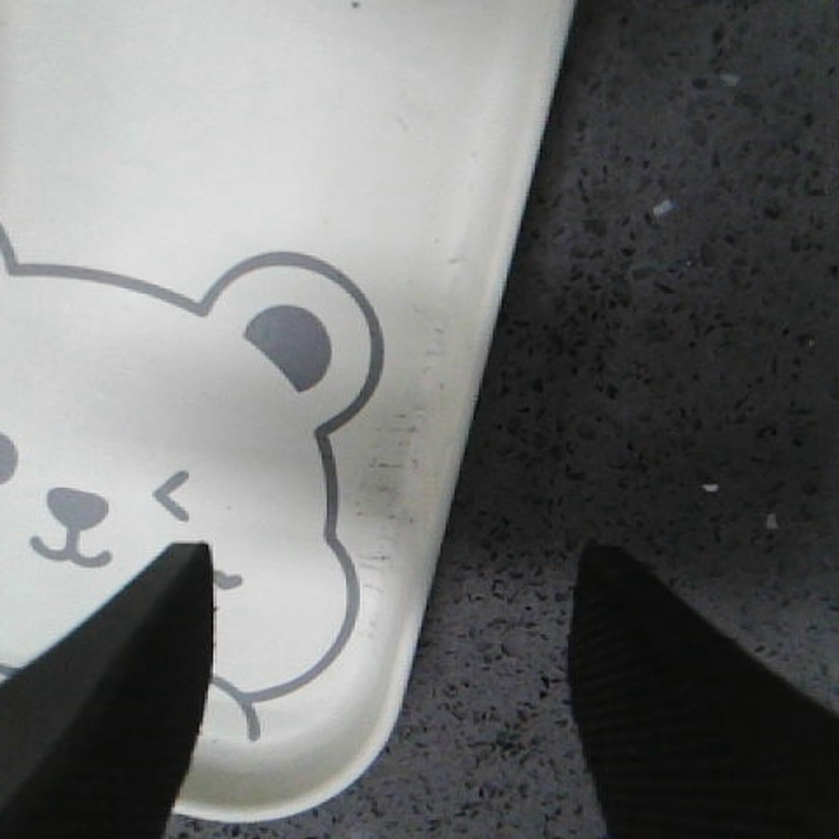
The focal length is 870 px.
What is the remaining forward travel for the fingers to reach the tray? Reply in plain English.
About 0.055 meters, forward only.
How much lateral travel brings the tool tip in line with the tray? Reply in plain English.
Roughly 0.040 meters to the left for the tray.
